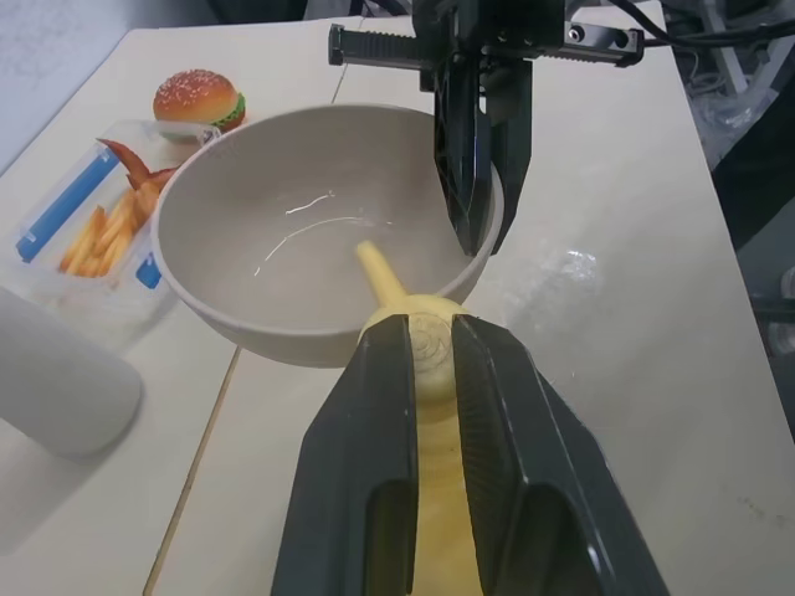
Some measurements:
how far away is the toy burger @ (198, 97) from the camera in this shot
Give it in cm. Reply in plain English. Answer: The toy burger @ (198, 97) appears at a camera distance of 45.7 cm.
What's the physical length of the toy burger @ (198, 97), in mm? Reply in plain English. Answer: Judging from the image, the toy burger @ (198, 97) is about 82 mm long.
